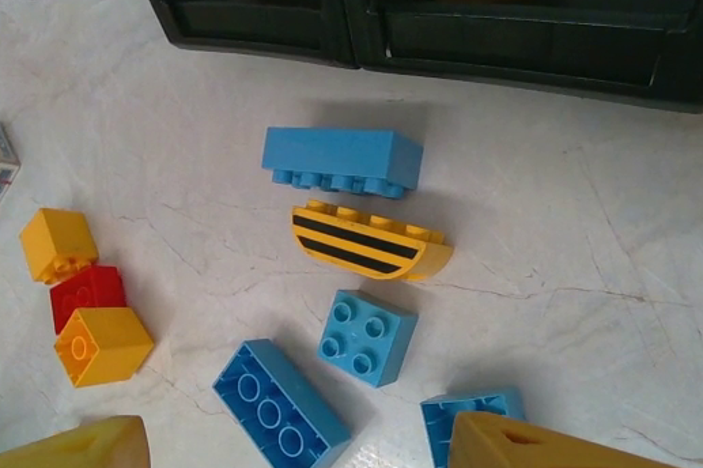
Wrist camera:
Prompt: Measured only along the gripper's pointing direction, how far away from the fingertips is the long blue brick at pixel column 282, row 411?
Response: 11.4 centimetres

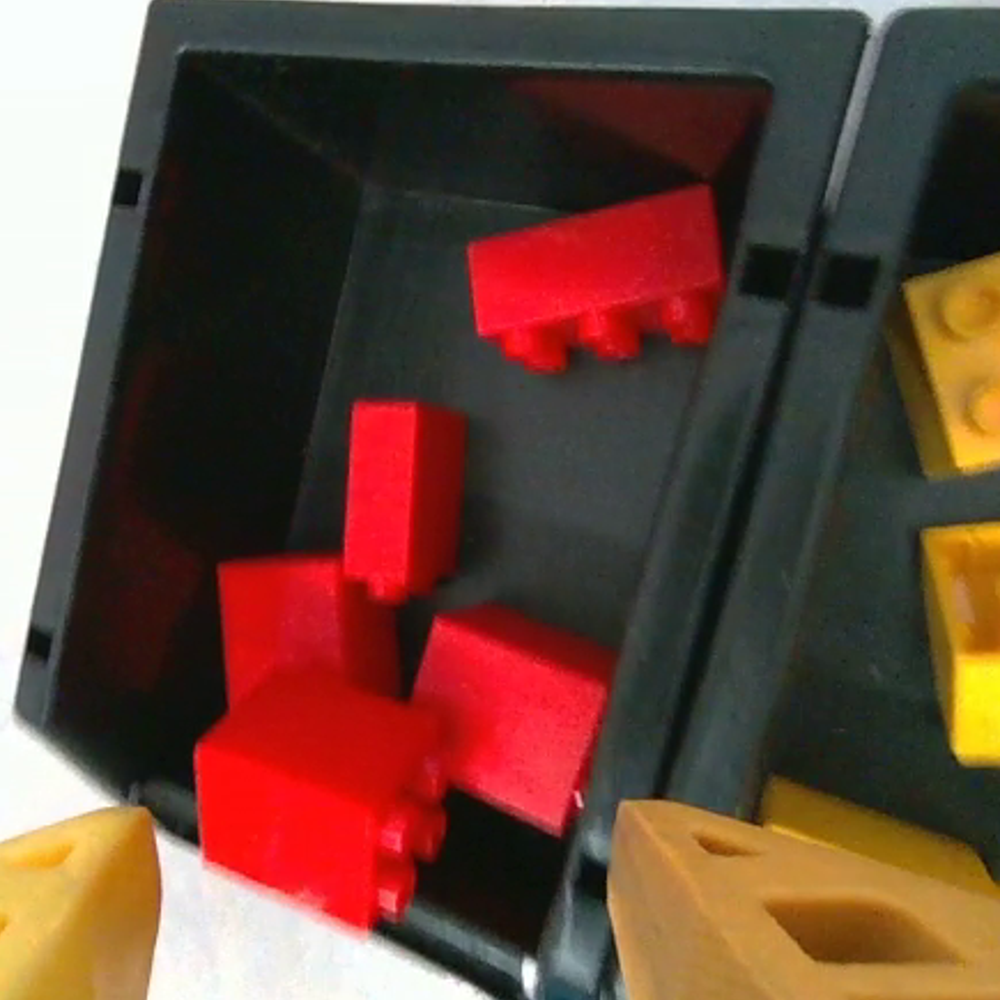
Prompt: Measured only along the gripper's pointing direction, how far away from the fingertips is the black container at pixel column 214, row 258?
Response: 12.0 centimetres

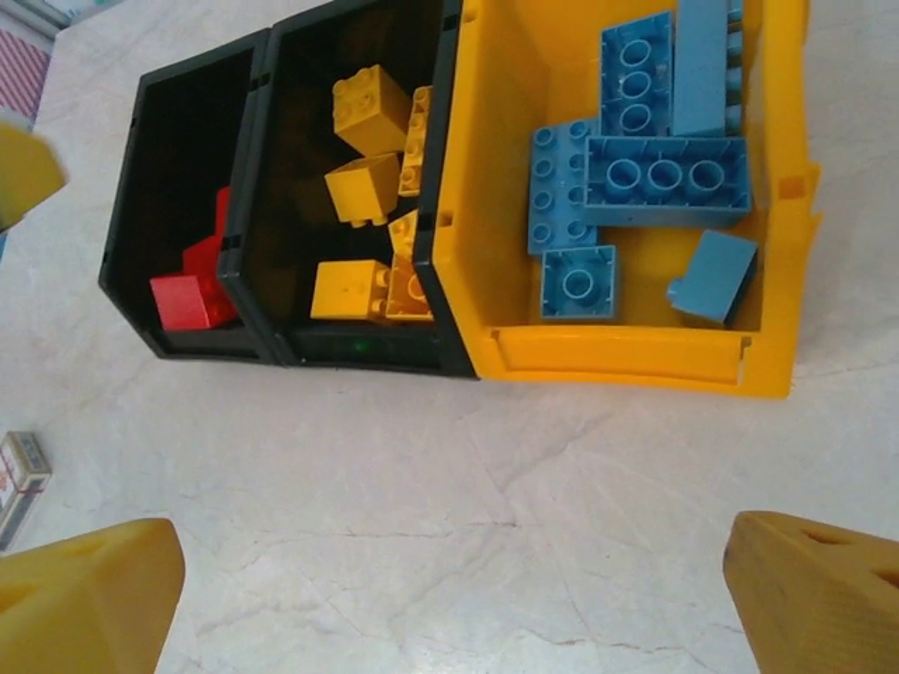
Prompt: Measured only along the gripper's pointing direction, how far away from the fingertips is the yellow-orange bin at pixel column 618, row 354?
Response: 11.5 centimetres

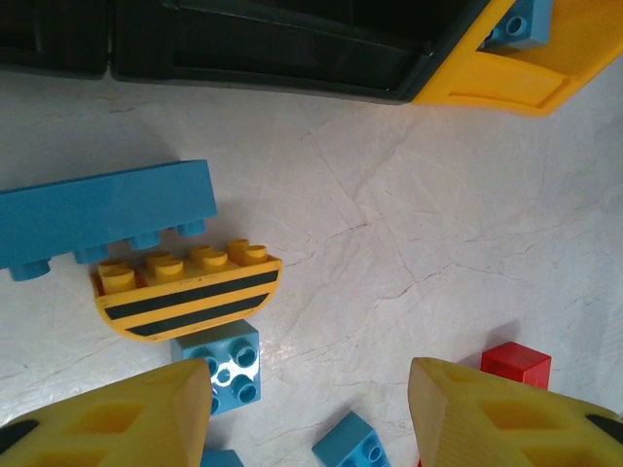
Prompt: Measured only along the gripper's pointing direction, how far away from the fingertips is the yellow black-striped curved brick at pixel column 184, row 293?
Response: 3.7 centimetres

